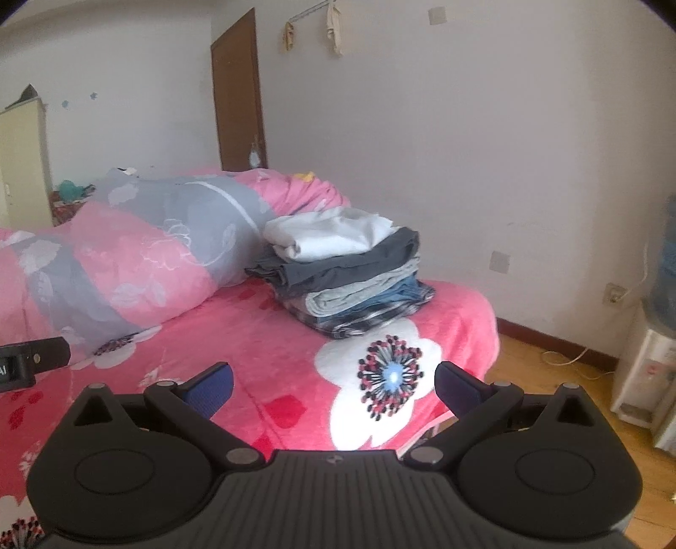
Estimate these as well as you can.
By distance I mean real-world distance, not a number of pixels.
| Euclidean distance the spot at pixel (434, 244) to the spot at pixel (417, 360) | 39.8 inches |
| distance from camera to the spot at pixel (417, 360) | 19.3 inches |
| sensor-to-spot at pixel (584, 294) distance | 37.0 inches |
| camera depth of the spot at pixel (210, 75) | 88.9 inches |
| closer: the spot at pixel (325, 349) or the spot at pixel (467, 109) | the spot at pixel (325, 349) |
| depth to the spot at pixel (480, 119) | 39.6 inches |
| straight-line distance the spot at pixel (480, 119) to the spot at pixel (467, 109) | 2.6 inches |
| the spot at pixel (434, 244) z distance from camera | 54.8 inches |
